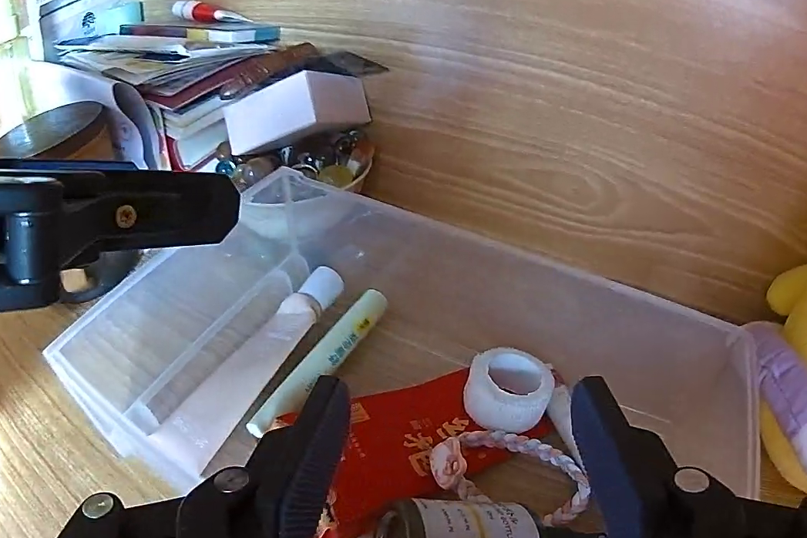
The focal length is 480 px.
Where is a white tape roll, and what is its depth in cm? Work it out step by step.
Location: (506, 393)
Endpoints: (467, 380), (548, 401)
Size in the image = sqrt((548 - 467)^2 + (401 - 380)^2) = 84 px
Actual size ≈ 3.9 cm
Depth = focal length * actual size / size in the image = 480 * 3.9 / 84 = 22.3 cm
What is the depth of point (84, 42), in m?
0.263
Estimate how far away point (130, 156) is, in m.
0.259
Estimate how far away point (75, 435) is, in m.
0.182
